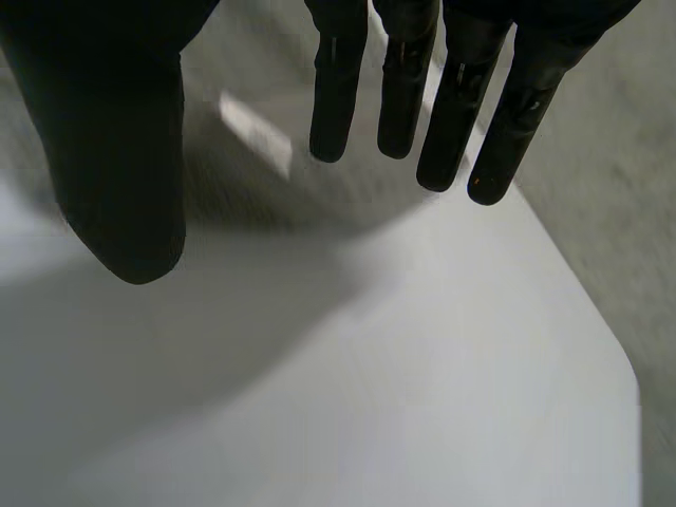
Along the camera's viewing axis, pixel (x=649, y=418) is 555 mm out.
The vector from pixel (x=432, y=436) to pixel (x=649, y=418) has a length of 518 mm.
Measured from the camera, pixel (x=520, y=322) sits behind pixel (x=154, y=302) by 197 mm.
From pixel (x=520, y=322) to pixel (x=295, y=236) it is 232 mm.
